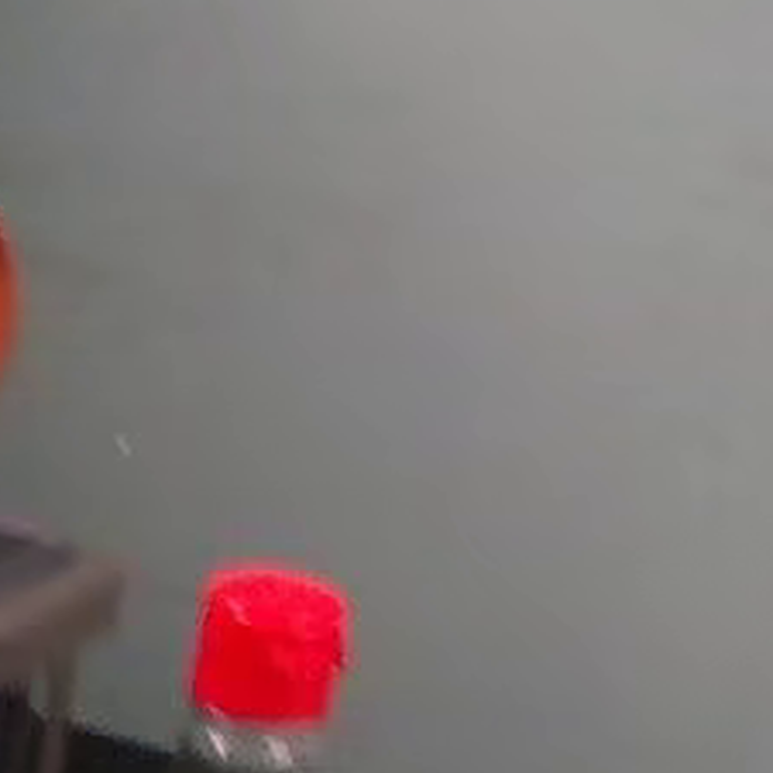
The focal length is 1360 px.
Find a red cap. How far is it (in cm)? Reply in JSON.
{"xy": [273, 623], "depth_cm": 25.5}
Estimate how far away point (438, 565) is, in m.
0.849
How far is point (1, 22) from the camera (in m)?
0.822
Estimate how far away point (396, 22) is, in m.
0.783
